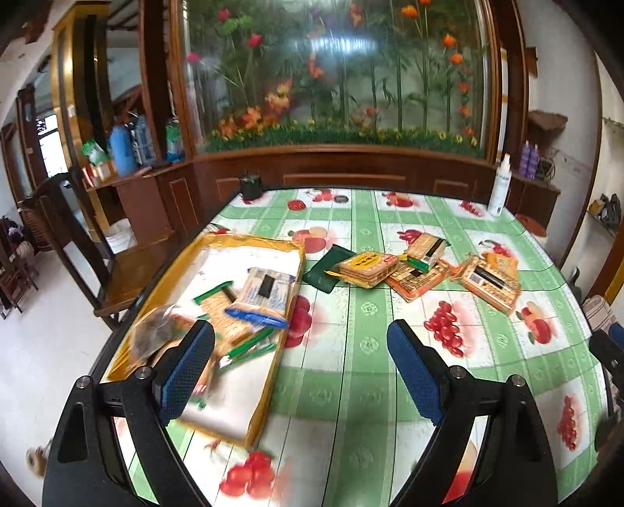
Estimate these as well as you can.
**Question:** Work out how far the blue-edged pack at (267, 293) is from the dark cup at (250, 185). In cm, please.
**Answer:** 39.1

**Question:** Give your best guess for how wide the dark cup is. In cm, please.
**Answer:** 6.2

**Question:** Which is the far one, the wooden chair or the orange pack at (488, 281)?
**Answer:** wooden chair

